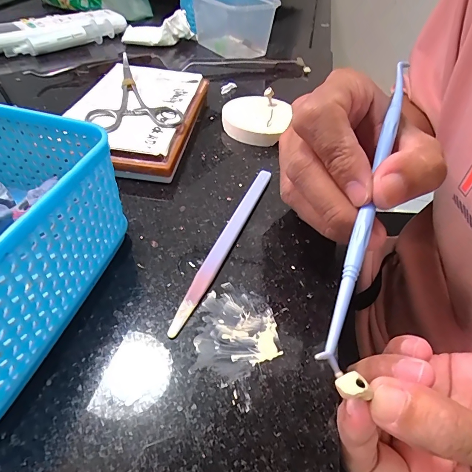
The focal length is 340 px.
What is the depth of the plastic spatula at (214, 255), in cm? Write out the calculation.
Opposite edges: (268, 171), (168, 338)
Actual size ~ 11.7 cm
Size in the image = sqrt((268 - 168)**2 + (338 - 171)**2) = 195 px
Depth = focal length * actual size / size in the image = 340 * 11.7 / 195 = 20.4 cm
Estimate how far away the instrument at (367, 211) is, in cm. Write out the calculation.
Opposite edges: (400, 62), (329, 365)
Actual size ~ 13.7 cm
Size in the image = sqrt((400 - 329)**2 + (365 - 62)**2) = 311 px
Depth = focal length * actual size / size in the image = 340 * 13.7 / 311 = 15.0 cm
